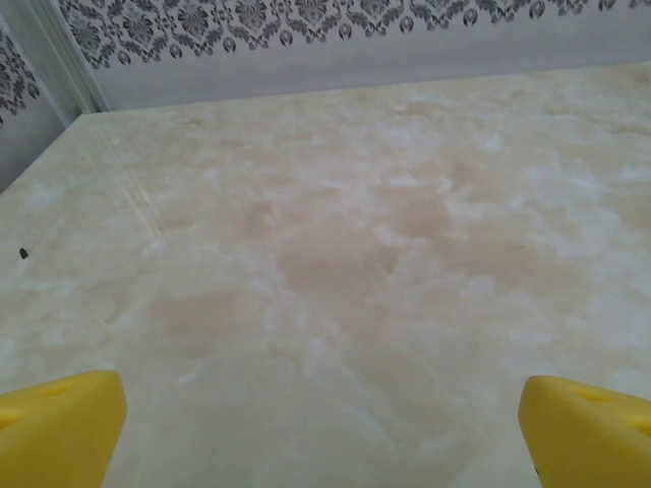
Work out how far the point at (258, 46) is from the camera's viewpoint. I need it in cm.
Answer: 40.2cm
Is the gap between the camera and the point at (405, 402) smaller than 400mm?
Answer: yep
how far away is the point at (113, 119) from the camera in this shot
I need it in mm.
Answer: 419mm
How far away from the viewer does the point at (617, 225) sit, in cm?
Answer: 22.6cm
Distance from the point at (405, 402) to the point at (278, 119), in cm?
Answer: 28.0cm
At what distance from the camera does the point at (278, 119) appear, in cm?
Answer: 36.9cm
